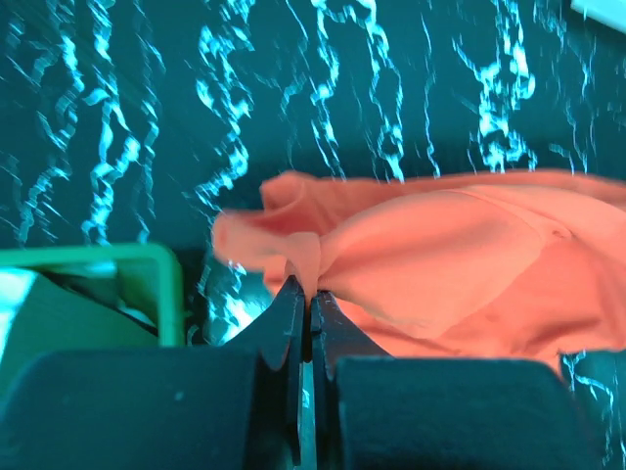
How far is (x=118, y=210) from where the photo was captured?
0.367 m

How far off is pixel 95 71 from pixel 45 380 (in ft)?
1.415

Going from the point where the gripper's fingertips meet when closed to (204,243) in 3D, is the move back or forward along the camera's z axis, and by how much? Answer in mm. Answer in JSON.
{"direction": "forward", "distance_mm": 215}

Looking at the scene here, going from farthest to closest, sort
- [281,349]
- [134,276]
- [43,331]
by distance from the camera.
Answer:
1. [134,276]
2. [43,331]
3. [281,349]

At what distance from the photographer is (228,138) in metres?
0.370

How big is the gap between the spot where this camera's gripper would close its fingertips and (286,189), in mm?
205

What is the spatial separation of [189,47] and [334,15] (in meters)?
0.147

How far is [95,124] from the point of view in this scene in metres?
0.372

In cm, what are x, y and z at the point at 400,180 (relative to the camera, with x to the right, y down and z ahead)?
(8.2, -5.5, 36.5)

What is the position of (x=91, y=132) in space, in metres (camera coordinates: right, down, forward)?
(-0.219, -0.104, 0.372)

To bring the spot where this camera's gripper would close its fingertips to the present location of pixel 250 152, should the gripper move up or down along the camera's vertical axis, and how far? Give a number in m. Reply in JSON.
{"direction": "up", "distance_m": 0.103}

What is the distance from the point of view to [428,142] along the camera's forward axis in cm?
36.7

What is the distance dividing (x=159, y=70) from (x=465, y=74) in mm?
300

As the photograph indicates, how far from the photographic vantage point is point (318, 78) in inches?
14.62

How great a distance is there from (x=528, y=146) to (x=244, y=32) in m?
0.299

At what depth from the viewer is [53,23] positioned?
0.378 meters

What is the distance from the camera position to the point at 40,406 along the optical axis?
0.032m

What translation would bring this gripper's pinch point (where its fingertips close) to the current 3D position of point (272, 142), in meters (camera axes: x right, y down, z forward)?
(-0.039, -0.112, 0.220)

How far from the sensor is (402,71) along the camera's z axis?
0.370 meters

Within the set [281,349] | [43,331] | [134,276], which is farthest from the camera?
[134,276]

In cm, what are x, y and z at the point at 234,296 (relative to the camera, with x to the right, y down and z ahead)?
(-7.6, 5.4, 36.2)

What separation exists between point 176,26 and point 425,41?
0.812 ft

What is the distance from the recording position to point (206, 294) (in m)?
0.362

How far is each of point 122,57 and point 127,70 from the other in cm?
1.4

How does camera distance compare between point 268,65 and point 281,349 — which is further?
point 268,65

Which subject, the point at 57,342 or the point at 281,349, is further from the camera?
the point at 57,342

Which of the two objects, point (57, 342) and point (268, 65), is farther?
point (268, 65)
